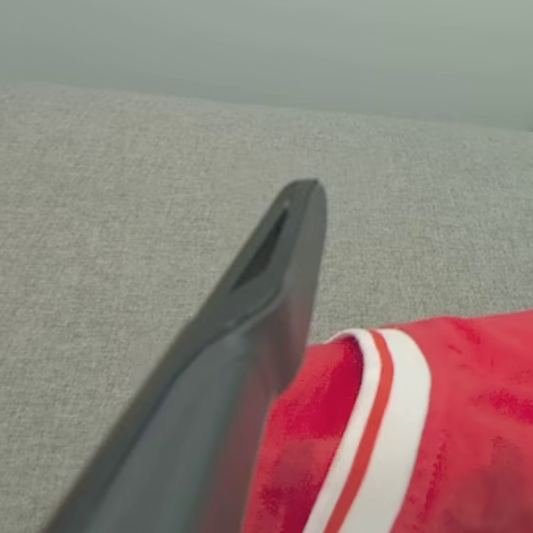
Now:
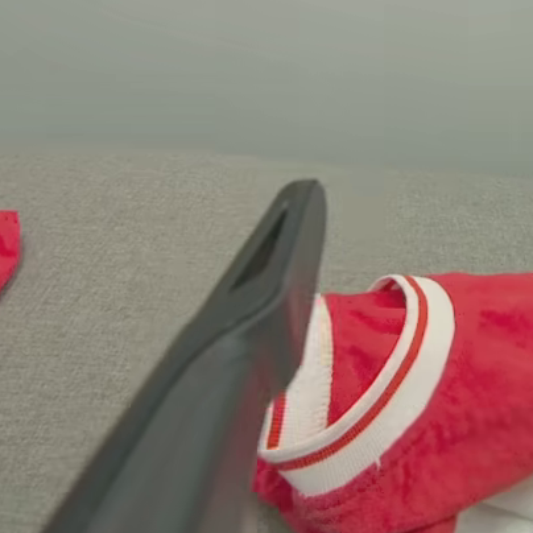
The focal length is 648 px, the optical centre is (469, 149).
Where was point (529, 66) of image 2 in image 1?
out of view
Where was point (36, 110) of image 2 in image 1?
out of view
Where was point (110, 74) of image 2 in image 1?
out of view
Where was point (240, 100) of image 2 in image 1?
[193, 21]
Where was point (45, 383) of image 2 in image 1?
out of view
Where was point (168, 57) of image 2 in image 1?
out of view
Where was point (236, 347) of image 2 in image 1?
on the gripper
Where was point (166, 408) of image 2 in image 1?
on the gripper
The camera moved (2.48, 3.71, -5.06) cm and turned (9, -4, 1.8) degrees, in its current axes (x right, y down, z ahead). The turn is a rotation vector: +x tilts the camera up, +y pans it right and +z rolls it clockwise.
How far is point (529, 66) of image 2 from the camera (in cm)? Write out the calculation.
Match in image 1: out of view, so can't triangulate
Depth: about 72.1 cm
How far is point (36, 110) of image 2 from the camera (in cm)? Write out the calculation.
Match in image 1: out of view, so can't triangulate
Depth: about 67.4 cm
